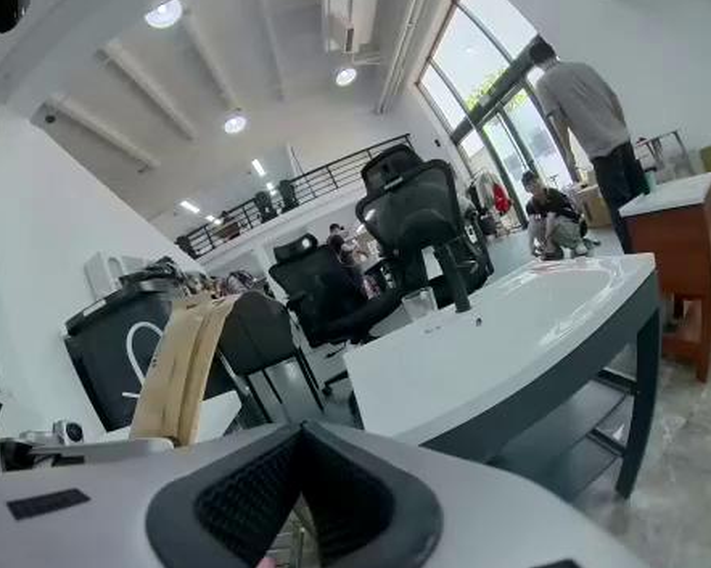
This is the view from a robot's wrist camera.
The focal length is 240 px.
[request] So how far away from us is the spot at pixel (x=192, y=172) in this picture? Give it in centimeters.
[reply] roughly 494.5 centimeters
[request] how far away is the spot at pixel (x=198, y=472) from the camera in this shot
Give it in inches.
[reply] roughly 2.0 inches
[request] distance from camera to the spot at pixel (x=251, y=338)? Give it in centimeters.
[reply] roughly 113.1 centimeters
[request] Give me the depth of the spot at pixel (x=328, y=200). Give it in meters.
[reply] roughly 5.786 meters
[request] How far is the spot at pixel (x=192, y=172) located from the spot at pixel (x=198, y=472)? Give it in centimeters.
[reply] roughly 691.0 centimeters
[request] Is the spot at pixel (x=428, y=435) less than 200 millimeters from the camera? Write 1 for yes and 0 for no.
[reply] 0
